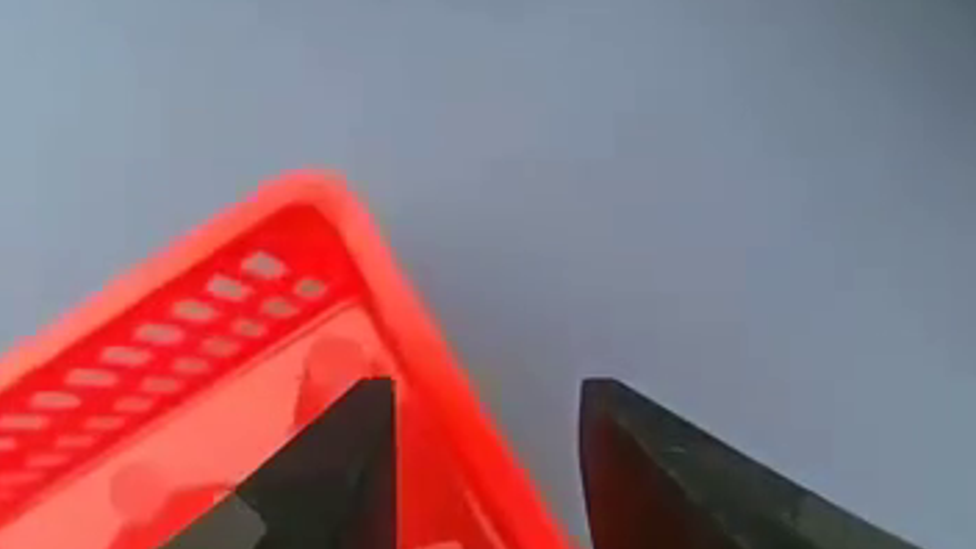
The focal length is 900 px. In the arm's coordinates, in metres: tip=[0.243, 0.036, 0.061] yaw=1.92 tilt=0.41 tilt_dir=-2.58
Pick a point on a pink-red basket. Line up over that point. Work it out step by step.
Pink-red basket: pixel (145, 483)
Where the gripper would land: (481, 377)
Gap right in the image ≈ -0.070 m
Gap up in the image ≈ -0.021 m
Image right, in the arm's axes = (cos(yaw), sin(yaw)) = (cos(1.92), sin(1.92)) = (-0.342, 0.940)
Image up, in the arm's axes = (-sin(yaw), cos(yaw)) = (-0.940, -0.342)
Move = gap right × image right + gap up × image up = -0.070 × (-0.342, 0.940) + (-0.021) × (-0.940, -0.342) = (0.044, -0.059) m
New position = tip + move = (0.243, 0.036) + (0.044, -0.059) = (0.287, -0.023) m
Length of the move = √(0.044² + (-0.059)²) = 0.074 m
Lined up before moving (within 0.02 m)? 0.074 ≥ 0.02, so no
